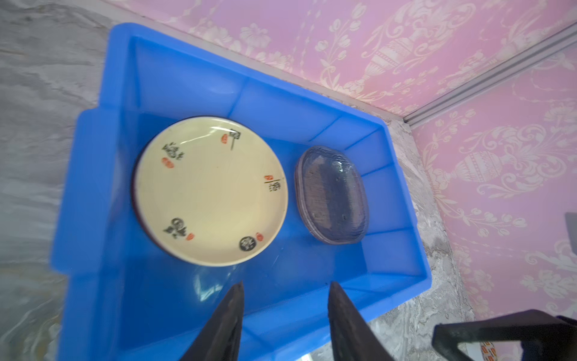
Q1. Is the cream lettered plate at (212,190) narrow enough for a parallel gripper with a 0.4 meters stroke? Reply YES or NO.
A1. YES.

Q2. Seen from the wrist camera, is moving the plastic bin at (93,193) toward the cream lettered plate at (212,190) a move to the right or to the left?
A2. Right.

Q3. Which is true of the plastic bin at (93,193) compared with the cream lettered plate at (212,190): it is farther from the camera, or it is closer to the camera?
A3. Closer.

